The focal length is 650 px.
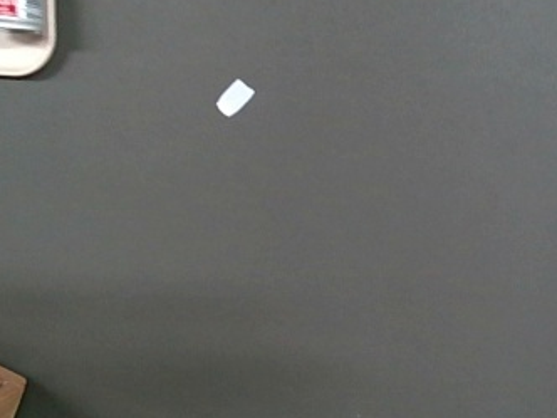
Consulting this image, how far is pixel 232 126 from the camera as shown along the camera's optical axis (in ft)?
1.759

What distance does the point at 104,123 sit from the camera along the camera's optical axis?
1.813 feet

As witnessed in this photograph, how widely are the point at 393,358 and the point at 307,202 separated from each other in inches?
6.06

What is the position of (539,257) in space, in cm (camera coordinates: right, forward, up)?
(21.6, 51.6, -4.0)

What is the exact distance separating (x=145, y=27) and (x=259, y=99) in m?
0.107

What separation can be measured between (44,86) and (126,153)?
8.6 centimetres

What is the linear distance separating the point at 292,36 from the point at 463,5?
13.5 cm

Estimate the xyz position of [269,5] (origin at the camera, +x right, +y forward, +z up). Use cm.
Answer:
(-0.6, 51.7, 15.9)

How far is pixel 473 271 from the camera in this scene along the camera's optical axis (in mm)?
525

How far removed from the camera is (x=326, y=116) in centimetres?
52.3

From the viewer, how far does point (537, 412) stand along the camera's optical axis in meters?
0.536

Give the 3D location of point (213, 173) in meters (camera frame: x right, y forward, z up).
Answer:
(-0.052, 0.544, 0.029)

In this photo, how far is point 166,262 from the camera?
0.563 metres

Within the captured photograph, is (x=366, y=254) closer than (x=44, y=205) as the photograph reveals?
Yes

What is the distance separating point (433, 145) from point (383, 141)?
4.1 cm

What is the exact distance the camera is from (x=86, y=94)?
1.808 ft

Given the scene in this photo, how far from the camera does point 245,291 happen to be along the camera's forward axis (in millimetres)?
557

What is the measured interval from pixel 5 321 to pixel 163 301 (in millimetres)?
146

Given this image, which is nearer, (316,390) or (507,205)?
(507,205)

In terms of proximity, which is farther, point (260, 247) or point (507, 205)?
point (260, 247)

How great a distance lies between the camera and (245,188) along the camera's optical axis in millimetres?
543
